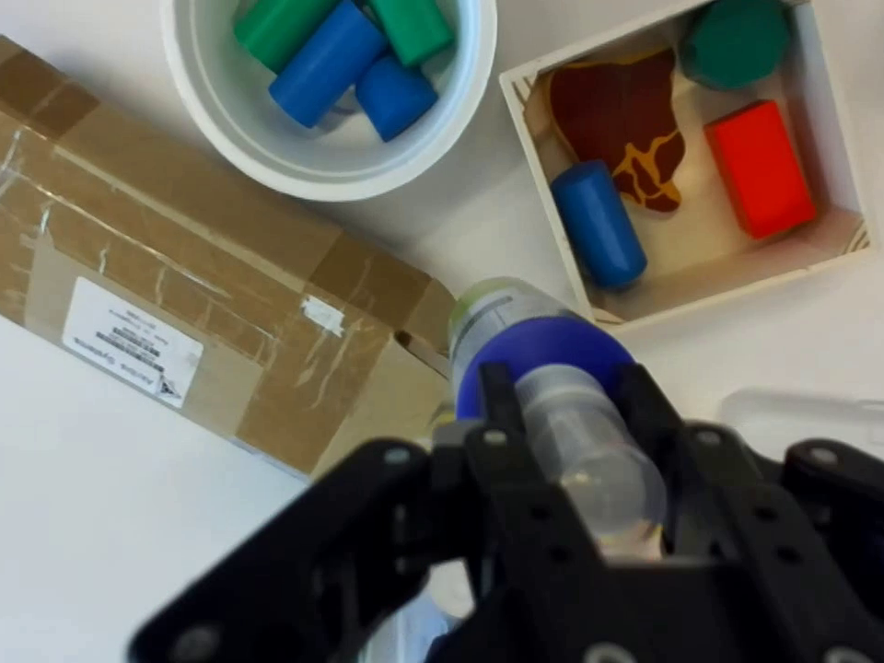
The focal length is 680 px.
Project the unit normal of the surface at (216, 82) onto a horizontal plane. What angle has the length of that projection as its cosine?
23 deg
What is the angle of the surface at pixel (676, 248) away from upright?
90 deg
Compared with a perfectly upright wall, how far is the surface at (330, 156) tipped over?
19 deg
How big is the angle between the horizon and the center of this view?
71 deg
